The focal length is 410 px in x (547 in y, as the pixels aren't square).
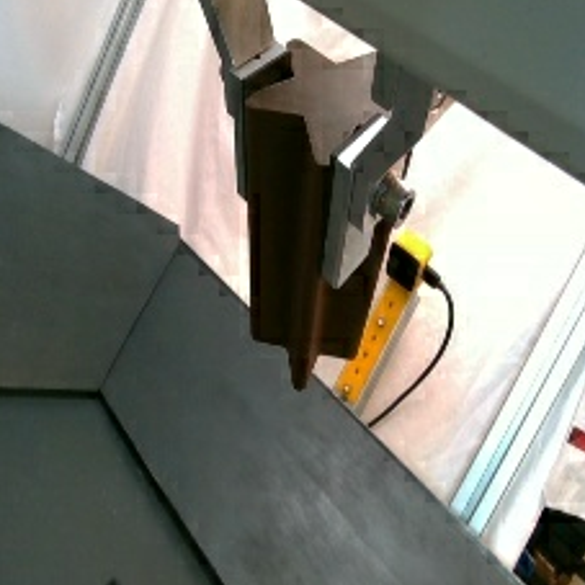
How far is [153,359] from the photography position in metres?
0.496

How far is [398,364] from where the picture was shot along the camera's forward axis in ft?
1.847

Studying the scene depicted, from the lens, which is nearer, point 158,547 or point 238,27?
point 238,27

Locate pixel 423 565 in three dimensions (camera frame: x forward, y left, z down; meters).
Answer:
(0.386, -0.125, 0.196)

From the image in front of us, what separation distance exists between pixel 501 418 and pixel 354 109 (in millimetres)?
451

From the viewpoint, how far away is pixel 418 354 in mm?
556

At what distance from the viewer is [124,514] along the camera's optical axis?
0.366 metres

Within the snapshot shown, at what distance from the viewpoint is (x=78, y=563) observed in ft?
0.981

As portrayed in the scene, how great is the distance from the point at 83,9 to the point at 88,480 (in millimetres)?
863

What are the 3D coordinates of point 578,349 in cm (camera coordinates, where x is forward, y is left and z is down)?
(46.8, -32.4, 4.8)

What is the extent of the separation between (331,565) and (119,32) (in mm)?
908

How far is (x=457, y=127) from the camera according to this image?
615 mm

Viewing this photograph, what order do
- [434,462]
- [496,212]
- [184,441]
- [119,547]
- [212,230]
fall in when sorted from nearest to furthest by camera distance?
[119,547] < [184,441] < [434,462] < [496,212] < [212,230]

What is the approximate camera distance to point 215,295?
1.854ft

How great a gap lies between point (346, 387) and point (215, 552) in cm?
23.7

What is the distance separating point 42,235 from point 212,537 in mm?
300

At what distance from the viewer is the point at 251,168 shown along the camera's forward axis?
0.130m

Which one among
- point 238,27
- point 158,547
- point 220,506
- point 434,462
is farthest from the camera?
point 434,462

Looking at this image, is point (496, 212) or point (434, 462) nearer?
point (434, 462)

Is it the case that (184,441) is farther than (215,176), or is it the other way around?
(215,176)

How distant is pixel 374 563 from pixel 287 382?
176mm

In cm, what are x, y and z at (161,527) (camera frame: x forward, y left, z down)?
(38.3, 12.8, 17.2)

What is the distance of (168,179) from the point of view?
802mm
